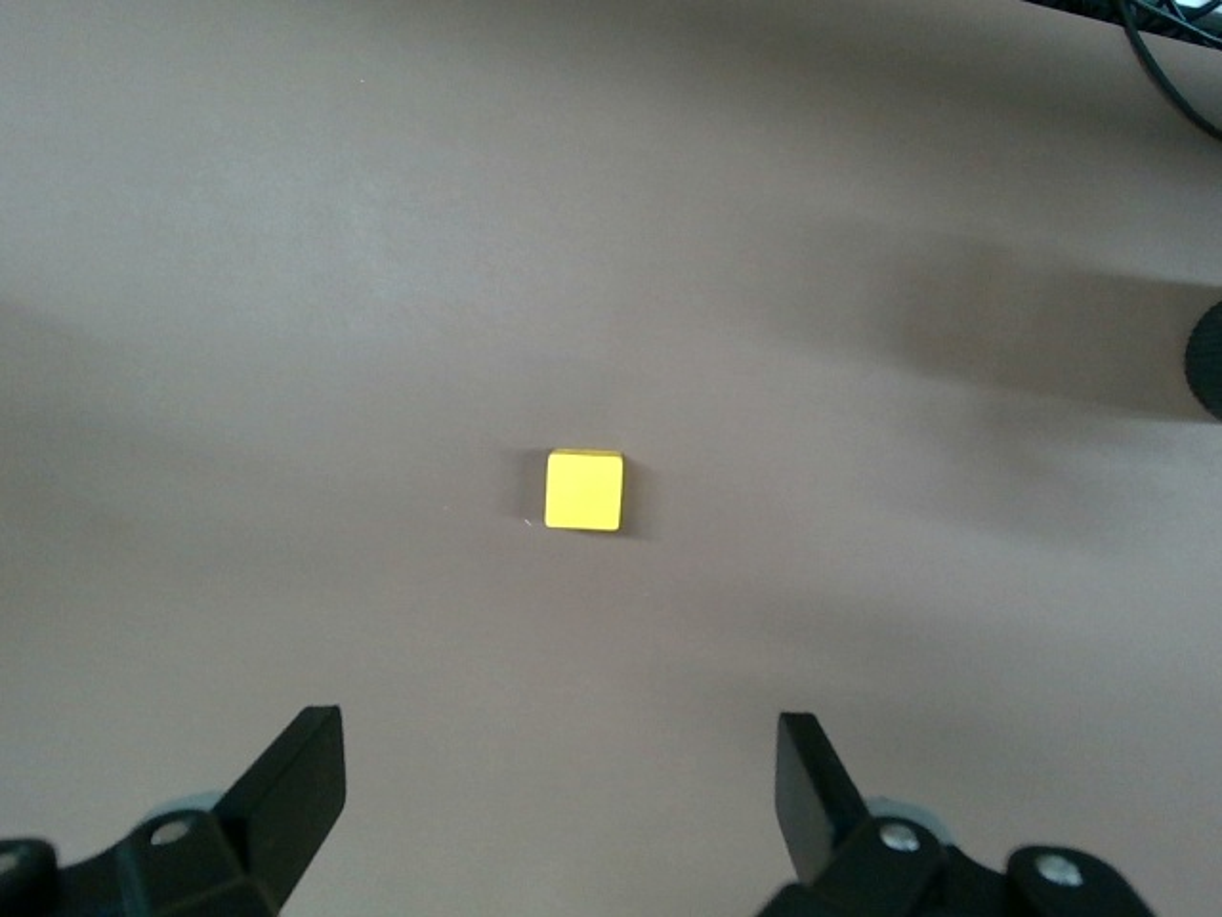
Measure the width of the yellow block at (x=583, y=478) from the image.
about 4.7 centimetres
